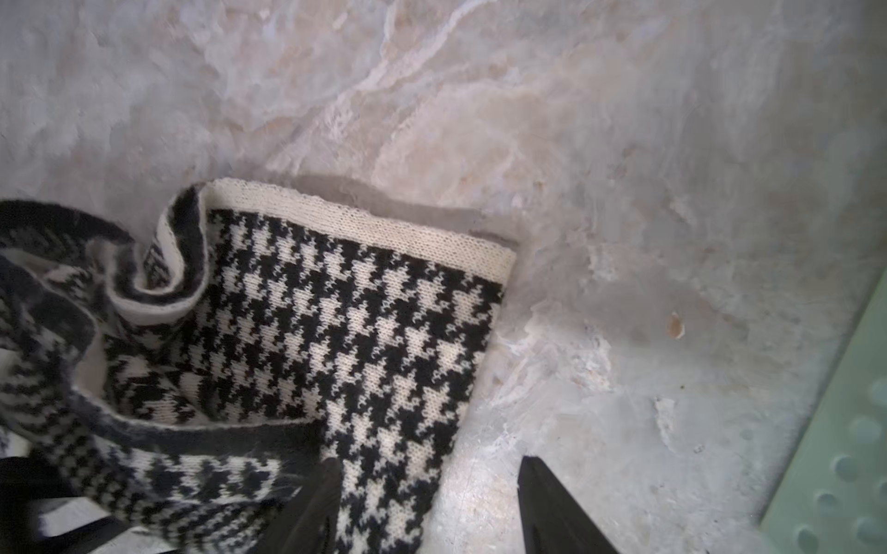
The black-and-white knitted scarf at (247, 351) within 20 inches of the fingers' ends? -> Yes
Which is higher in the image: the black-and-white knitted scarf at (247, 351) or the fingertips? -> The black-and-white knitted scarf at (247, 351)
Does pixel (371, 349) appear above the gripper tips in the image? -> Yes
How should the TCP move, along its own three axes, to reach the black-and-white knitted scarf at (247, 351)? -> 4.9 inches left, 1.6 inches down and 4.0 inches forward
